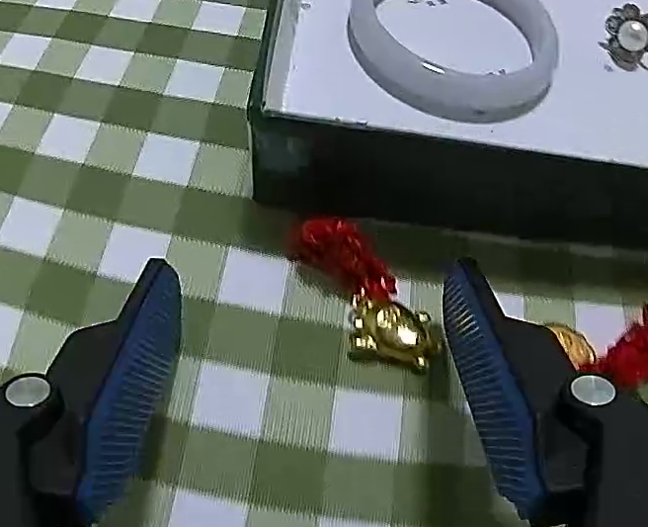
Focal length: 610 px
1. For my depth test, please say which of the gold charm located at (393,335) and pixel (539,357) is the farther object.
The gold charm located at (393,335).
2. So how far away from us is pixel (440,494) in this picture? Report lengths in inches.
4.6 inches.
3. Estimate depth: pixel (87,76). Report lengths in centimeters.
15.7 centimeters.
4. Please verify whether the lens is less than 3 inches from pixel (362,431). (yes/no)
No.
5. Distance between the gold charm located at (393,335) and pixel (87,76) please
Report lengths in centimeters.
10.9 centimeters.
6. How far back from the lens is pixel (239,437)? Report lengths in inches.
4.7 inches.
